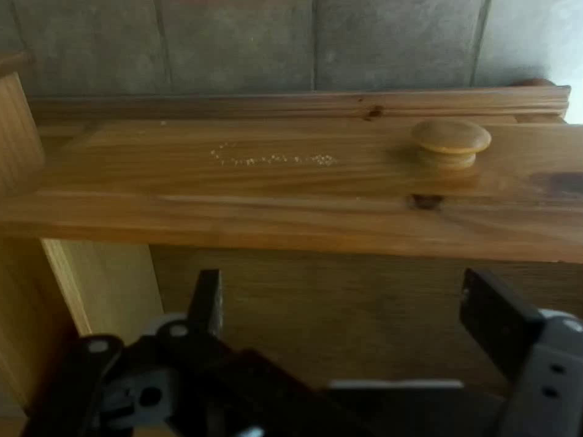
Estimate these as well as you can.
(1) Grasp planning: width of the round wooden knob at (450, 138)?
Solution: About 0.038 m.
